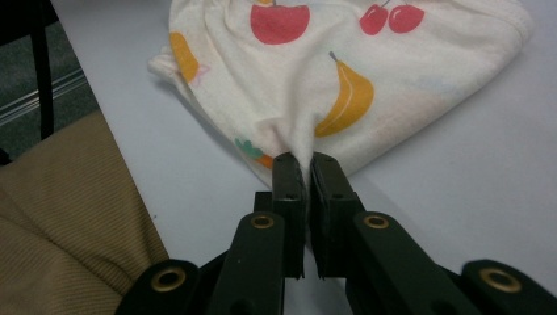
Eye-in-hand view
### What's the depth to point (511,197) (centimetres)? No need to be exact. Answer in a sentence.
Point (511,197) is at a depth of 11 centimetres.

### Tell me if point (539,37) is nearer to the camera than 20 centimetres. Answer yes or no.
yes

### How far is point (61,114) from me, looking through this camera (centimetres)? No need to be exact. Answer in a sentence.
The camera is separated from point (61,114) by 102 centimetres.

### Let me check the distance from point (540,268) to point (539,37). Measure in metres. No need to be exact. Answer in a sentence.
The vector from point (540,268) to point (539,37) has a length of 0.11 metres.

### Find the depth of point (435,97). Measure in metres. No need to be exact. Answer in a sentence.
The depth of point (435,97) is 0.10 metres.

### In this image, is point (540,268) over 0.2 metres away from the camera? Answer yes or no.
no

